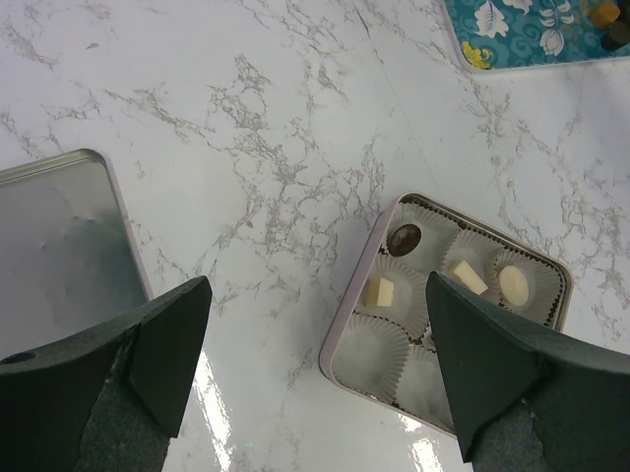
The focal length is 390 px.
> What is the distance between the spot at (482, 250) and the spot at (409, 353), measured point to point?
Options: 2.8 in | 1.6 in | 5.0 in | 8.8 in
5.0 in
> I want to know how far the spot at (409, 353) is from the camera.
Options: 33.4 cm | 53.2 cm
33.4 cm
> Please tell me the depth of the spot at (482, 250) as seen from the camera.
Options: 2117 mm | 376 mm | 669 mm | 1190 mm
376 mm
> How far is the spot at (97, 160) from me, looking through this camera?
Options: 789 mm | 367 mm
367 mm
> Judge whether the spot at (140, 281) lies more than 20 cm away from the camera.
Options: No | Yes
Yes
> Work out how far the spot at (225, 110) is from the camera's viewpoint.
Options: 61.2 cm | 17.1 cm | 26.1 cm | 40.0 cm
40.0 cm
